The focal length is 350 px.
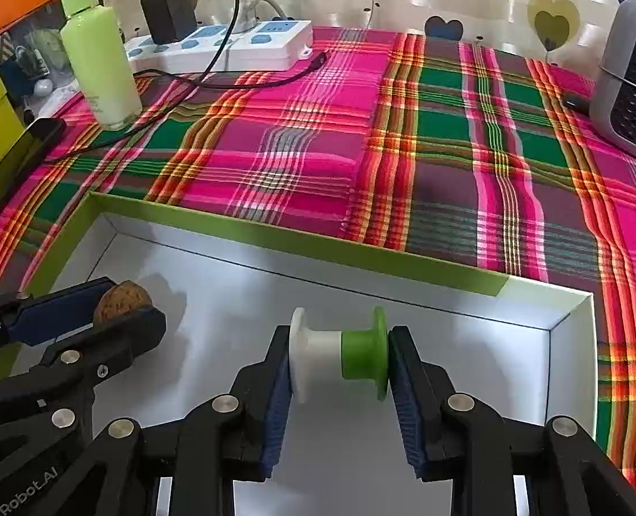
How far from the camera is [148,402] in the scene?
131 mm

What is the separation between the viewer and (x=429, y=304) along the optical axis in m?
0.141

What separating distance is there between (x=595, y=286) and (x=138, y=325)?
21.4cm

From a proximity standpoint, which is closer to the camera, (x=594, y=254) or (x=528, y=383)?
(x=528, y=383)

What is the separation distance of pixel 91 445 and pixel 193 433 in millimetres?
26

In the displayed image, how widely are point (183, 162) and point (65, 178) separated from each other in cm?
12.0

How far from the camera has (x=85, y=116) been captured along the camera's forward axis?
28.6 cm

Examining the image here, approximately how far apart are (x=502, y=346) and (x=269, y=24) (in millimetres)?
343

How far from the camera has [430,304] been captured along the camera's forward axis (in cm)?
14.0

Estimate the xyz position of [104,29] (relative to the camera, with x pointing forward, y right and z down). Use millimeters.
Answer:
(190, -169, -173)

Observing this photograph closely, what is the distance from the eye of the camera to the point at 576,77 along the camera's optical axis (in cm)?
26.8

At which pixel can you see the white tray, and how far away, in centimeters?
(572, 357), 10.4 centimeters

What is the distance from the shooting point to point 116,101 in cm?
23.7

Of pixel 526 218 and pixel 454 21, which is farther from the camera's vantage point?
pixel 454 21

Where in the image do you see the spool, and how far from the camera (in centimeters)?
[339,354], 10.7 centimeters

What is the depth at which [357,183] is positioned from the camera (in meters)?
0.189

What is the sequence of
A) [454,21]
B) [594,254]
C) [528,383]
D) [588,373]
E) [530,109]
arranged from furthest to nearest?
[454,21], [530,109], [594,254], [528,383], [588,373]

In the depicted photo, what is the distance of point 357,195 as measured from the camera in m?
0.185

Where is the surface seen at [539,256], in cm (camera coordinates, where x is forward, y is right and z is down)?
(15.5, 11.3, 0.0)
